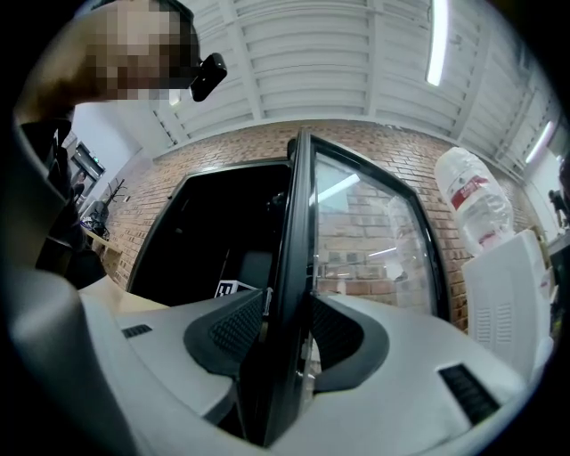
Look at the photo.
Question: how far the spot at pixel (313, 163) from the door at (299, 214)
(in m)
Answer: 0.111 meters

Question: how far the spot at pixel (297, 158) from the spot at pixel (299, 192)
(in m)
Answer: 0.066 meters

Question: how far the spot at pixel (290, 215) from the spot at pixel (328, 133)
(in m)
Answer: 1.294 meters

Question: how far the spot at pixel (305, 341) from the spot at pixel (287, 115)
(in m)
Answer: 2.207 meters

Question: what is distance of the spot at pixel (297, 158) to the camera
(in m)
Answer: 0.175 meters

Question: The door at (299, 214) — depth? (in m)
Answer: 0.135 meters

